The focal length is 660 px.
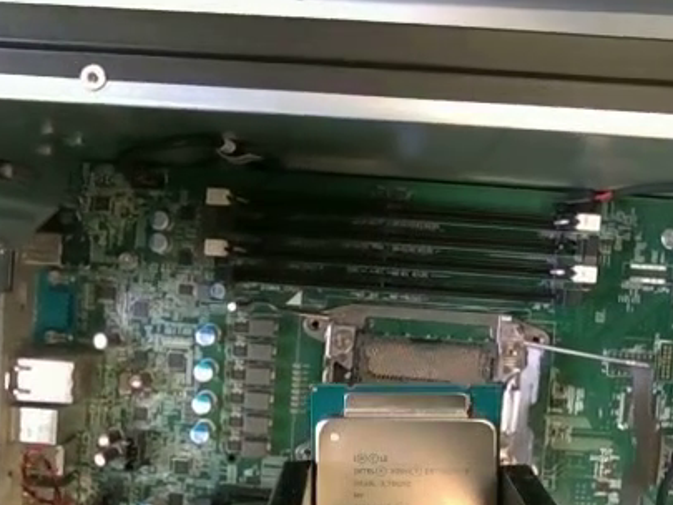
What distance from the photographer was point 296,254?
0.923ft

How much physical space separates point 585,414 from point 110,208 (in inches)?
8.84

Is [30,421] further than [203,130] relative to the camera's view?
Yes

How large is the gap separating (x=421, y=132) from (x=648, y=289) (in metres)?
0.143

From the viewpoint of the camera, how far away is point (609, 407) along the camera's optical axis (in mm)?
273

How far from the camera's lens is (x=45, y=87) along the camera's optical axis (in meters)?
0.134

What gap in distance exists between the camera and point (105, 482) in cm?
28.4

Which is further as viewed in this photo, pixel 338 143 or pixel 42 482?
pixel 42 482

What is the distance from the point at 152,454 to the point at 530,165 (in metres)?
0.199

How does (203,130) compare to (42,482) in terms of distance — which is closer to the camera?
(203,130)

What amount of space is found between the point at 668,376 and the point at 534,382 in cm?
6.4

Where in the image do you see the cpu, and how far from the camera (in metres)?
(406,499), 0.138 metres

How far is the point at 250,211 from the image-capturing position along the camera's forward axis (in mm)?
280

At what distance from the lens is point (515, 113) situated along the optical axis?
0.418 ft

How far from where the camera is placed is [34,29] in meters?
0.132

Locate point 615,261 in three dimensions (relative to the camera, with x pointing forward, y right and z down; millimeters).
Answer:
(275, 119, 4)

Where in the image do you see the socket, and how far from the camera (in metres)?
(419,356), 0.272 metres

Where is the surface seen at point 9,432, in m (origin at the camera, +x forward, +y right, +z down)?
(0.258, -0.130, 0.072)

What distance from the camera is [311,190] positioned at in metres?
0.284
